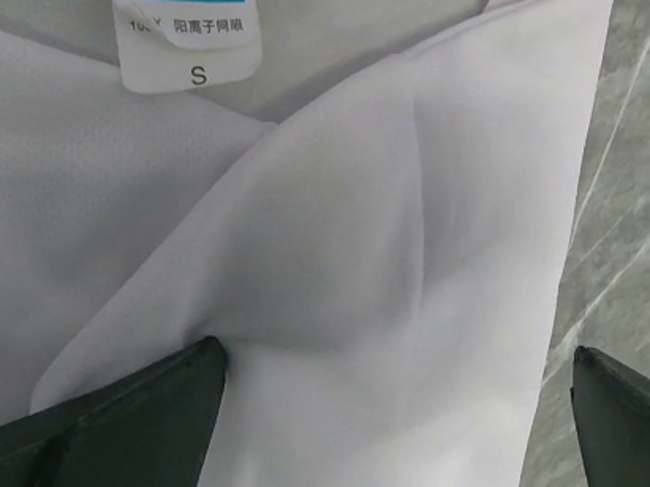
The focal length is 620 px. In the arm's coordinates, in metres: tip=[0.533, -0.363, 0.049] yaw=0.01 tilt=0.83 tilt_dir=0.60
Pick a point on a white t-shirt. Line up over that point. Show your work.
White t-shirt: at (350, 212)
Going straight down, the gripper lands at: (340, 324)
Gap right in the image ≈ 0.005 m
Gap up in the image ≈ 0.029 m
Image right, in the arm's axes = (cos(yaw), sin(yaw)) = (cos(0.01), sin(0.01)) = (1.000, 0.010)
Image up, in the arm's axes = (-sin(yaw), cos(yaw)) = (-0.010, 1.000)
Move = gap right × image right + gap up × image up = 0.005 × (1.000, 0.010) + 0.029 × (-0.010, 1.000) = (0.005, 0.029) m
New position = tip + move = (0.533, -0.363) + (0.005, 0.029) = (0.538, -0.334) m
Length of the move = √(0.005² + 0.029²) = 0.029 m
Lined up before the move (within 0.02 m)? 0.029 ≥ 0.02, so no
